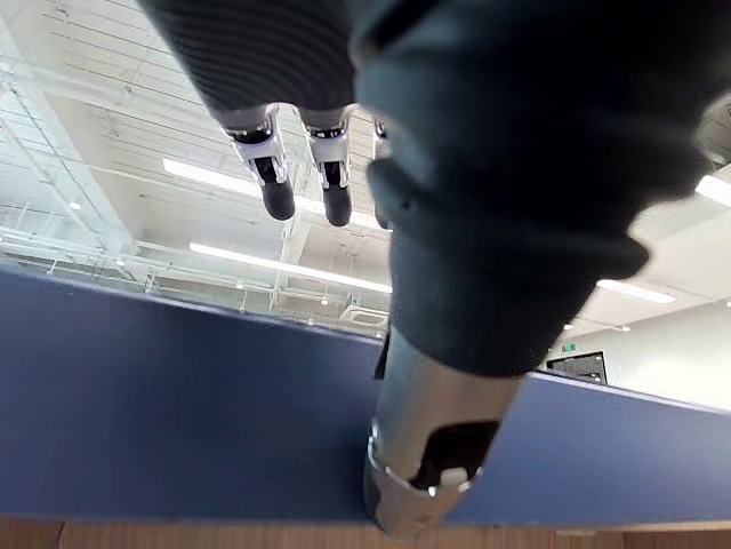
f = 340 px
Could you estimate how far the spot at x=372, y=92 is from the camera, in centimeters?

approx. 5.9 cm

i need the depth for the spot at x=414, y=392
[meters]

approx. 0.083 m

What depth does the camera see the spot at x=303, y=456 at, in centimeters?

approx. 10.3 cm

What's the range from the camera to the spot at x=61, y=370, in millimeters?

approx. 91 mm

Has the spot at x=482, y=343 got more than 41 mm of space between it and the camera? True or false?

true

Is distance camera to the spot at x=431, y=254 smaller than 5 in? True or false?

true

